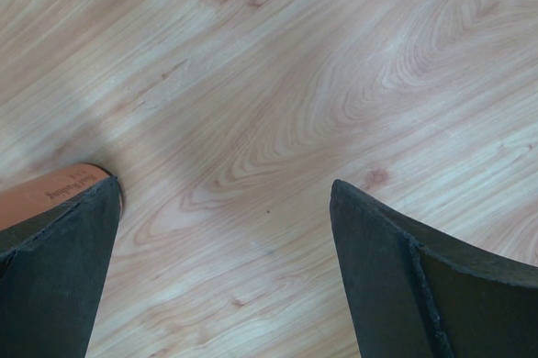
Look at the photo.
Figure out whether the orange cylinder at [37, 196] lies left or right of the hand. Hmm, left.
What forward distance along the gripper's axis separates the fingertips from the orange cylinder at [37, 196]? Close to 24mm.
